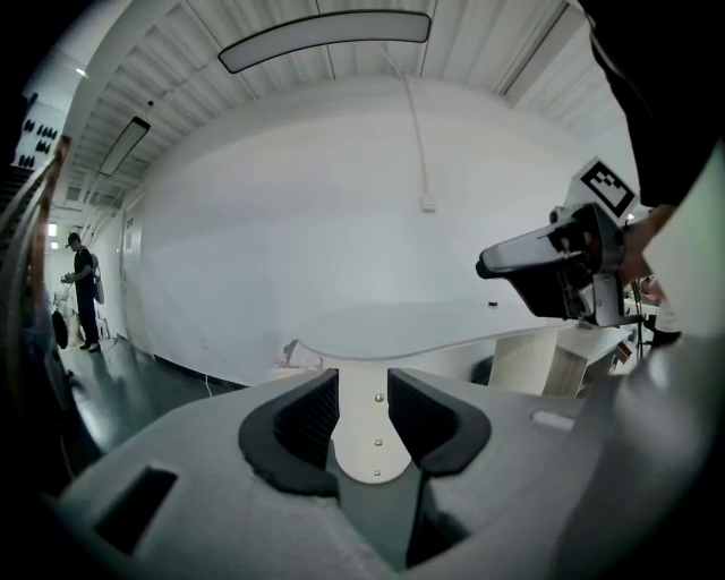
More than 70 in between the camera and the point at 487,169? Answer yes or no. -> no
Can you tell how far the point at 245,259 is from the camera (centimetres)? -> 103.4 cm
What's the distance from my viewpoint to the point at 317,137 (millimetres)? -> 936 mm
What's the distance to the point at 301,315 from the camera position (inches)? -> 40.9 in
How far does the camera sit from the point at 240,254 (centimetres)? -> 103.3 cm
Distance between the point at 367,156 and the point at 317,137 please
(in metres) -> 0.397 m
